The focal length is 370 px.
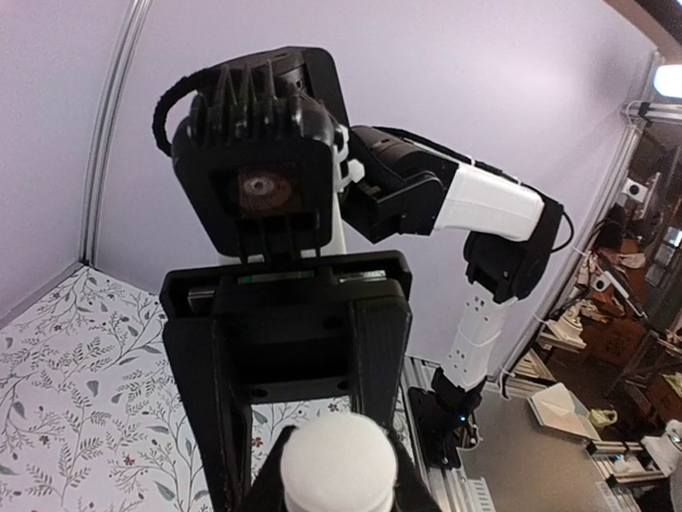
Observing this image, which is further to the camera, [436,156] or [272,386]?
[436,156]

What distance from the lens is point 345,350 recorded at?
15.1 centimetres

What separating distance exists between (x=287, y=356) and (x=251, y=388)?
0.024 m

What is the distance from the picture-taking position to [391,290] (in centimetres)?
13.4

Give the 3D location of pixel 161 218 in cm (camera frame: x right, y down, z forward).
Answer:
(-36.3, -7.5, 68.9)

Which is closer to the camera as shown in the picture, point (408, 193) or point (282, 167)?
point (282, 167)

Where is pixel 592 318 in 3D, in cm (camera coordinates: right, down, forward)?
(248.3, 62.2, 306.3)

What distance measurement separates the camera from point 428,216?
0.240 meters

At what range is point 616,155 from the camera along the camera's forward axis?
643 mm

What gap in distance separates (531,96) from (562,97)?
77 mm

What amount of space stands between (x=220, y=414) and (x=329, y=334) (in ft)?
0.167

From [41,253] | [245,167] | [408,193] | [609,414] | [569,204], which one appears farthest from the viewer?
[609,414]

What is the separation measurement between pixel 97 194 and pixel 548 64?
94.7cm

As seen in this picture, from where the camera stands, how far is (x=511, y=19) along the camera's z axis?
551mm

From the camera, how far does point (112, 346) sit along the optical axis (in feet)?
1.671

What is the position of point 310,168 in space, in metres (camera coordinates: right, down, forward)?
(-0.007, -0.021, 0.087)

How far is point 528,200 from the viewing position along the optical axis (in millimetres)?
339

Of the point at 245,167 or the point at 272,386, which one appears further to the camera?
the point at 272,386

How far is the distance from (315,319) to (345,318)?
0.011m

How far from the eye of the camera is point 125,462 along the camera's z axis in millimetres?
351

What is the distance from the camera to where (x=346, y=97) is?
61.2 cm

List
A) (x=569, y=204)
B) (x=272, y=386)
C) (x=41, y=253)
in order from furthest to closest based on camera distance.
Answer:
(x=569, y=204) > (x=41, y=253) > (x=272, y=386)

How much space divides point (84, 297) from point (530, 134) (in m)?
0.903
